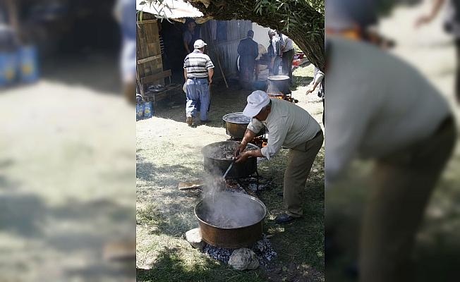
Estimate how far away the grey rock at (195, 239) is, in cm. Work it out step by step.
Edge pixels: (191, 229), (200, 250)
Actual size ≈ 29.7 cm
Size in the image = sqrt((200 - 191)^2 + (250 - 229)^2) = 23 px
Focal length ≈ 410 px
Depth = focal length * actual size / size in the image = 410 * 29.7 / 23 = 529.4 cm
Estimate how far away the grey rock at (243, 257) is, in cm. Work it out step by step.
Edge pixels: (227, 262), (259, 262)
Actual size ≈ 37.2 cm
Size in the image = 259 - 227 = 32 px
Depth = focal length * actual size / size in the image = 410 * 37.2 / 32 = 476.6 cm
